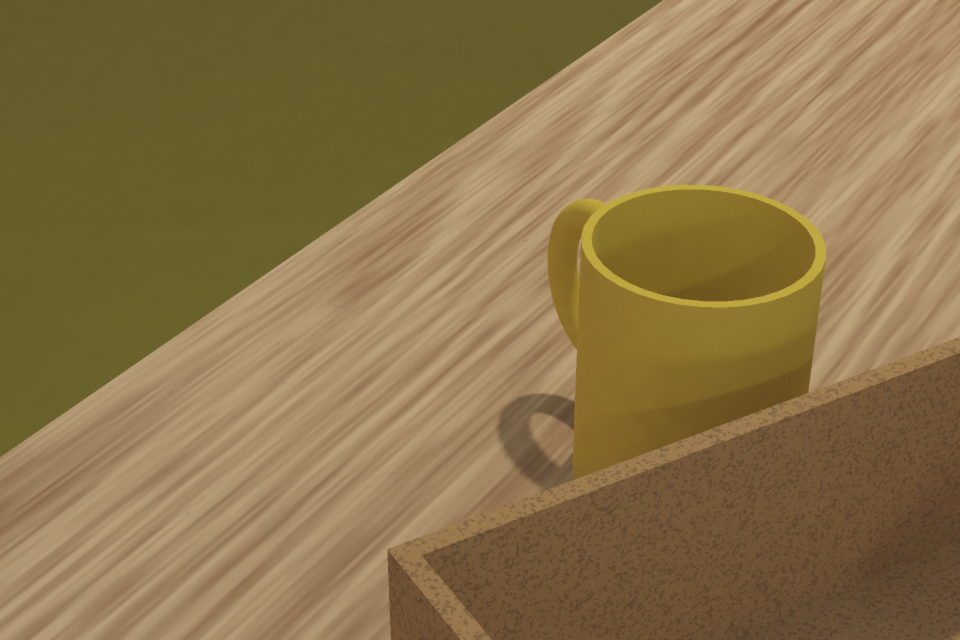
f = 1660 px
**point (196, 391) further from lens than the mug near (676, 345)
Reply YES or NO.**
YES

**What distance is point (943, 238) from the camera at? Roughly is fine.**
Approximately 650 millimeters

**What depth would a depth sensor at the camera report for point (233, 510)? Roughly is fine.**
Approximately 510 millimeters

